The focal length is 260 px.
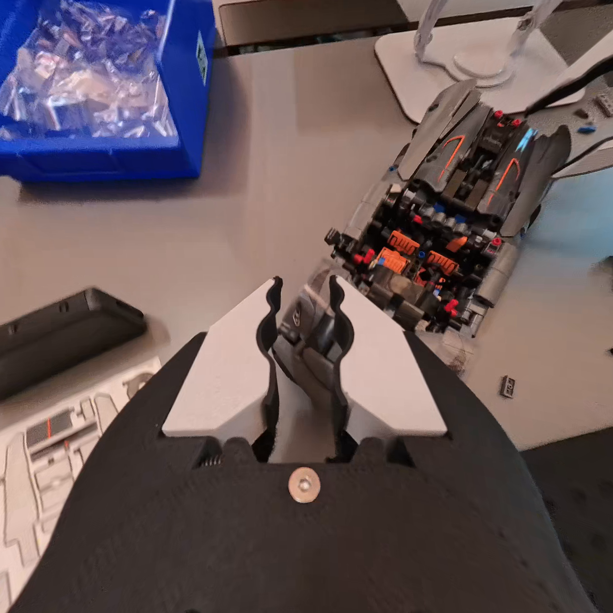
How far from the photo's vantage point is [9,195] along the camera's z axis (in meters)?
0.26

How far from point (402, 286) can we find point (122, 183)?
0.970ft

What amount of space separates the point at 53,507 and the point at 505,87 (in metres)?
0.60

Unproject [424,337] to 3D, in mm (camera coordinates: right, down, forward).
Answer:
(76, 20, 167)

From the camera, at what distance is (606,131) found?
0.29 m

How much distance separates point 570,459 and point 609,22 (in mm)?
584

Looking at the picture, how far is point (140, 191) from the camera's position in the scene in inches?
10.40

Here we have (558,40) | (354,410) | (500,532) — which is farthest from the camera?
(558,40)

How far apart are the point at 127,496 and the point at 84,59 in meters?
0.46

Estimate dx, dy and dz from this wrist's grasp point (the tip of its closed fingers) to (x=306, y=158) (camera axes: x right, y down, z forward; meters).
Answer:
(-0.001, -0.145, 0.128)

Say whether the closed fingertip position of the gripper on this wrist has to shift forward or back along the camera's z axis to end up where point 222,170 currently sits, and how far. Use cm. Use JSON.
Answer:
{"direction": "forward", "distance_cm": 12.2}

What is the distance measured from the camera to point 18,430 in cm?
19.4

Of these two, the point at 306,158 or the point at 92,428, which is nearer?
the point at 92,428

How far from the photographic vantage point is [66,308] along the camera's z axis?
162 mm

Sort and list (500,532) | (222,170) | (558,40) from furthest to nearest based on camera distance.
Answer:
(558,40), (222,170), (500,532)

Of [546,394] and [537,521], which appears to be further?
[546,394]

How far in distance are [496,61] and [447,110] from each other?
0.21 metres

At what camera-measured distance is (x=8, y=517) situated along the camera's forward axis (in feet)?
0.58

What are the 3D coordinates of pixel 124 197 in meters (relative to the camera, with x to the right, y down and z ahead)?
(-0.184, -0.110, 0.261)

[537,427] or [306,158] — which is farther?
[306,158]

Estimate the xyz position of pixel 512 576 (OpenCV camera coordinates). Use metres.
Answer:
(0.031, 0.041, 0.039)

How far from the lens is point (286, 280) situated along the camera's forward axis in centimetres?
23.5

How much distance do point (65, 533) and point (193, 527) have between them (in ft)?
0.08

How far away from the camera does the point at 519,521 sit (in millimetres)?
48

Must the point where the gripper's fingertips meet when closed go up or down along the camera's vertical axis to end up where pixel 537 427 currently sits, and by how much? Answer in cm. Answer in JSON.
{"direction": "down", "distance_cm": 10.9}

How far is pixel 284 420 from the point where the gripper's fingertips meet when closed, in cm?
11.5

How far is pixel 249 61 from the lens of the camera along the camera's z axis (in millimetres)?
329
